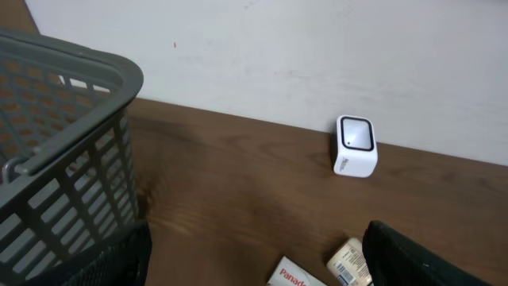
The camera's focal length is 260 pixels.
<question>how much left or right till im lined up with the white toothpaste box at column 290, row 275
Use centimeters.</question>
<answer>5.2 centimeters to the right</answer>
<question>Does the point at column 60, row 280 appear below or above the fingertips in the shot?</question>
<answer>below</answer>
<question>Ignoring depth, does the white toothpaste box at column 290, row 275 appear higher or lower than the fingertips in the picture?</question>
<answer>lower</answer>
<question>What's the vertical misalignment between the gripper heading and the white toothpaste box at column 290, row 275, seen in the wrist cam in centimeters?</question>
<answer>27.4 centimeters down</answer>
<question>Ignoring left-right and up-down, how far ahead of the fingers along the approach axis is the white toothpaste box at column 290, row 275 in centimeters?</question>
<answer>18.7 centimeters</answer>
